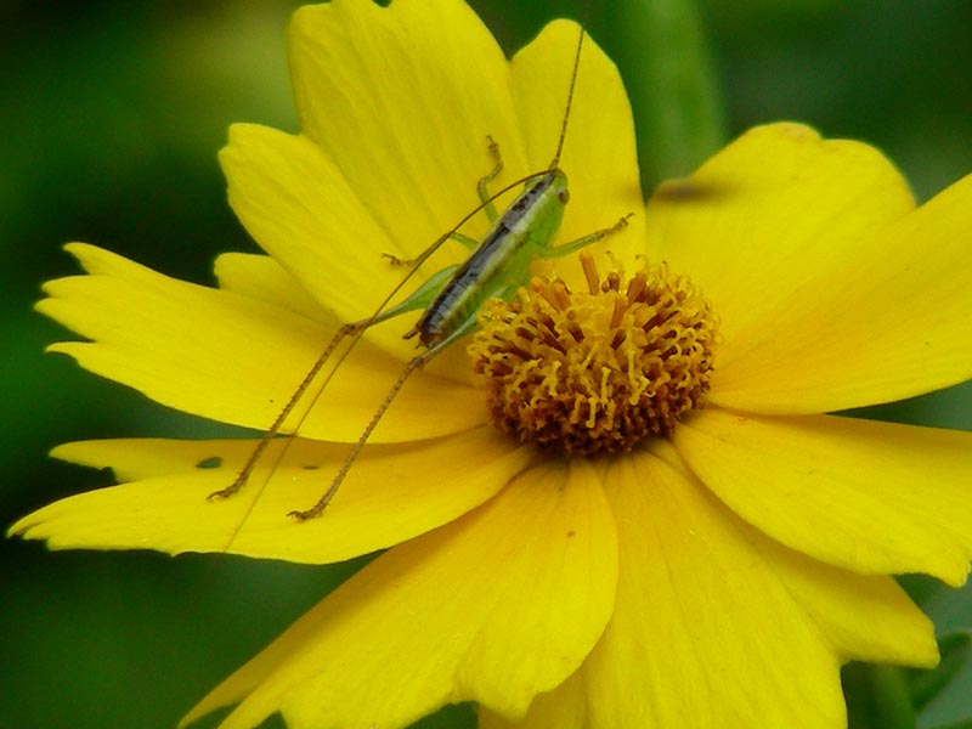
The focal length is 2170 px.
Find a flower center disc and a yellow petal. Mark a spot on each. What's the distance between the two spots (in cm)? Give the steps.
Flower center disc: pixel (595, 360), depth ≈ 11.2 cm
Yellow petal: pixel (266, 497), depth ≈ 10.6 cm
Offset across the image ≈ 1.8 cm
Depth offset = 11.2 − 10.6 = 0.6 cm
Total distance = √(offset across the image² + depth offset²) = √(1.8² + 0.6²) = 1.9 cm
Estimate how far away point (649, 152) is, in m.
0.127
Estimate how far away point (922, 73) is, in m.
0.148
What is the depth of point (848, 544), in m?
0.096
